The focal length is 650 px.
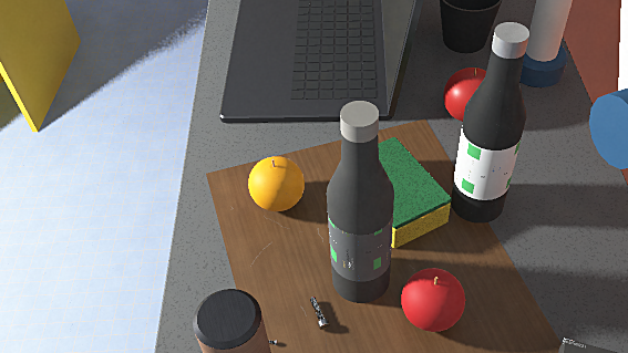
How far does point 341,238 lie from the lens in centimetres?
58.2

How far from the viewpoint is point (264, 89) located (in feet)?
2.85

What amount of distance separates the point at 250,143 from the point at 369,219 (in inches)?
11.99

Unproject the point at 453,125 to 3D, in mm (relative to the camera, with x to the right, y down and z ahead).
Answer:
(177, -65, 820)

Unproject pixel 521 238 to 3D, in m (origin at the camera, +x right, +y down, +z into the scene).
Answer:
(0.226, 0.068, 0.695)

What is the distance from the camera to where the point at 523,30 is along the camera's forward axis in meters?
0.56

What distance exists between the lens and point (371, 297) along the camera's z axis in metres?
0.65

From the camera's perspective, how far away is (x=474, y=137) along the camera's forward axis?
62.8cm

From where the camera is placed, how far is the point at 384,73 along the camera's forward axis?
0.88 metres

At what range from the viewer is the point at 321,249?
2.302 ft

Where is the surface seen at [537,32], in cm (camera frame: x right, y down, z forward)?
(28.4, -18.2, 81.7)

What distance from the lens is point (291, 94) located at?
0.86 meters

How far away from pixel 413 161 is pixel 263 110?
222 millimetres

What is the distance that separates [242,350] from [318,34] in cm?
56.4

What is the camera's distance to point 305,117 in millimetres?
832
